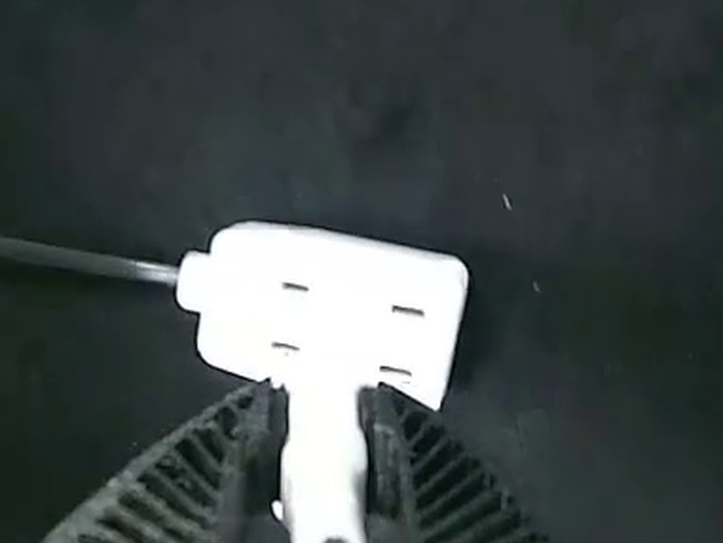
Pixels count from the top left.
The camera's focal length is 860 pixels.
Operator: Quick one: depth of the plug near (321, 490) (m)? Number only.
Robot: 0.118
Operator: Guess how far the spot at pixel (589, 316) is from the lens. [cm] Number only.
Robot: 17.1
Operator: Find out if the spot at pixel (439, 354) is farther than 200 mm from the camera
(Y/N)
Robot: N.
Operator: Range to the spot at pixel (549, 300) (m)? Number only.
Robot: 0.172
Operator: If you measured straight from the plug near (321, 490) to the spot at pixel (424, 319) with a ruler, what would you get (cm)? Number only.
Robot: 5.4
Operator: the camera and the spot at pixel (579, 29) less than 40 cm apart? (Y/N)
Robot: Y.
